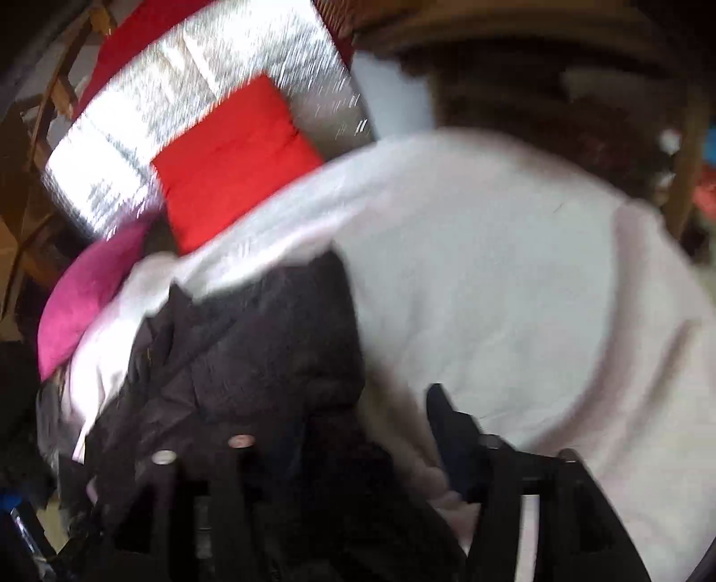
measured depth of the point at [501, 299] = 0.18m.
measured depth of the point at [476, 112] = 0.59m.
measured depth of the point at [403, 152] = 0.38m.
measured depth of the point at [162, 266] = 0.47m.
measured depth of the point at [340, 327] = 0.16m.
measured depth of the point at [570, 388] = 0.12m.
